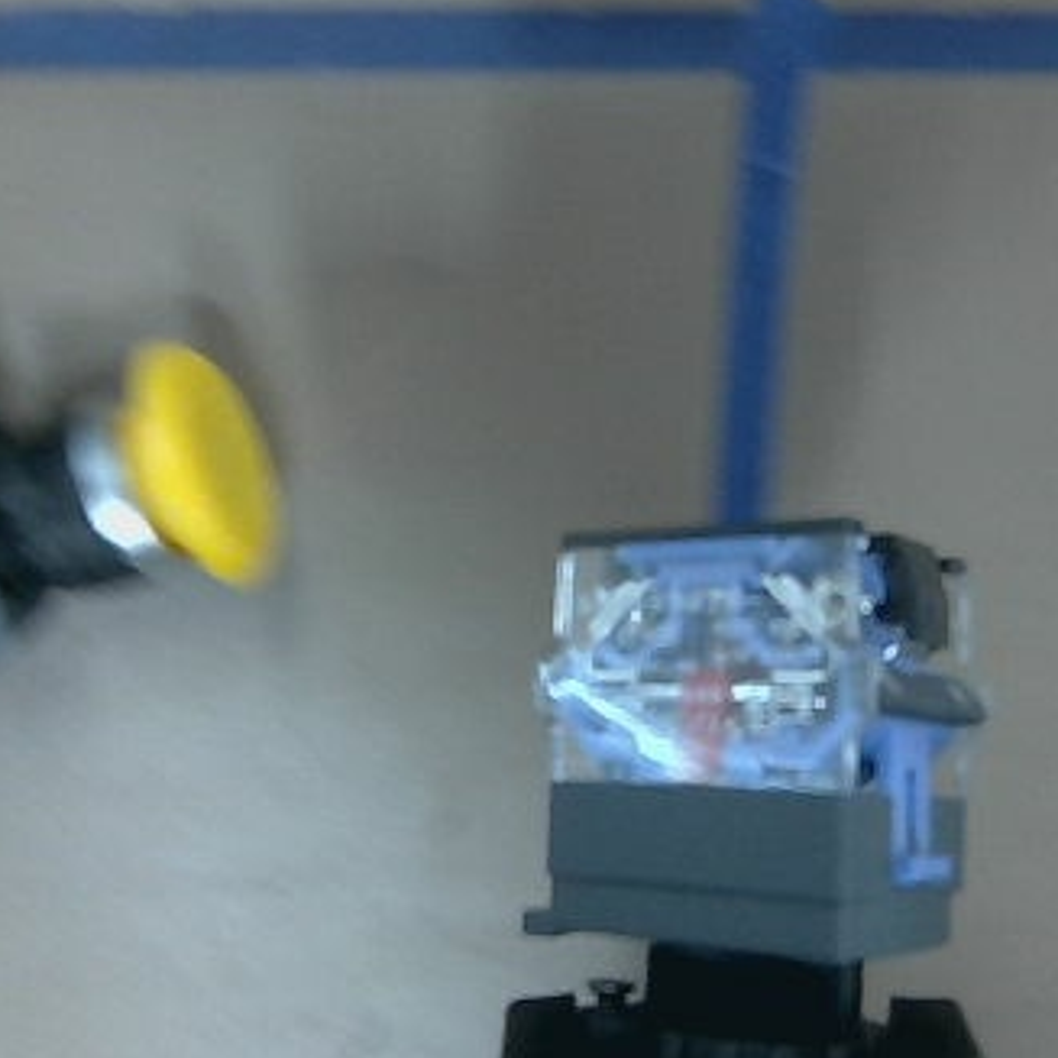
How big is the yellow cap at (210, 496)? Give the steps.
True span ≈ 4.4 cm
Endpoints: (154, 345), (243, 584)
Span in pixels = √((243 - 154)² + (584 - 345)²) = 255 px
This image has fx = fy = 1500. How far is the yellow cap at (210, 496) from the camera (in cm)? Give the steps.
Depth = focal length × true span / span in pixels = 1500 × 4.4 / 255 = 25.9 cm
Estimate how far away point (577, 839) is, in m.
0.151
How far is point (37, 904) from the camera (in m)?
0.293
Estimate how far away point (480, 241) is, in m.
0.258
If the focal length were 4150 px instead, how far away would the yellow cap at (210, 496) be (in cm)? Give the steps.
Depth = focal length × true span / span in pixels = 4150 × 4.4 / 255 = 71.6 cm
